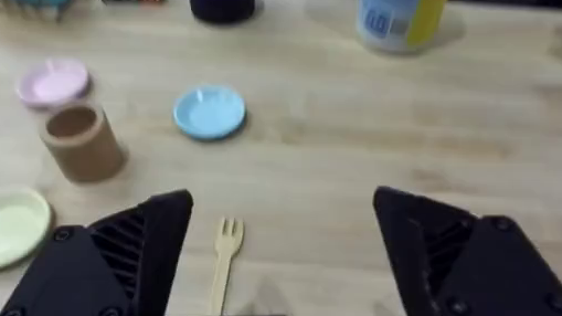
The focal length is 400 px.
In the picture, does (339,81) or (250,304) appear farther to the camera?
(339,81)

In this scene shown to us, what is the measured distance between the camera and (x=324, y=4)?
0.62 meters

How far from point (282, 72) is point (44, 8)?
0.34 metres

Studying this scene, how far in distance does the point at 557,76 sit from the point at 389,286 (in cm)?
38.9

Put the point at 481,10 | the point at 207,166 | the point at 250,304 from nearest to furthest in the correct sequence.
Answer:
the point at 250,304 < the point at 207,166 < the point at 481,10

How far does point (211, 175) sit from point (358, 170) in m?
0.15

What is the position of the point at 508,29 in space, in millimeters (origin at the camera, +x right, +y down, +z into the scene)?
(331, -187, 592)

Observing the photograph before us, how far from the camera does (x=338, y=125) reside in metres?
0.46

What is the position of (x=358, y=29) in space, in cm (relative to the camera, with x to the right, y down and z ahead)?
(10.5, -17.6, 55.6)

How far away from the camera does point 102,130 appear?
0.37m

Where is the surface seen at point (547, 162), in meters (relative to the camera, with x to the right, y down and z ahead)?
(0.286, 0.005, 0.434)

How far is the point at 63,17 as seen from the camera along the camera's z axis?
57.5 cm

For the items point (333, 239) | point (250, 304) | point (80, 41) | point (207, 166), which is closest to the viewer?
point (250, 304)

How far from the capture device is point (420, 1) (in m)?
0.48

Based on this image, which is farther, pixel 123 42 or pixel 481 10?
pixel 481 10

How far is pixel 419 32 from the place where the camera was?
515 millimetres

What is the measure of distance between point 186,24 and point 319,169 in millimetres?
307

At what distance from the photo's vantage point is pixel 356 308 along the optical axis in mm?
330

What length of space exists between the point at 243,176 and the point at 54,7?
38.7cm

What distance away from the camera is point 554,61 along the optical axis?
54.8 cm

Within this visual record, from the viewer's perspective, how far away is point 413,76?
51.8 centimetres

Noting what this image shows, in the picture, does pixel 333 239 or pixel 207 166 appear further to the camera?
pixel 207 166

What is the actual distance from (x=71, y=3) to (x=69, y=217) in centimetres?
37.6
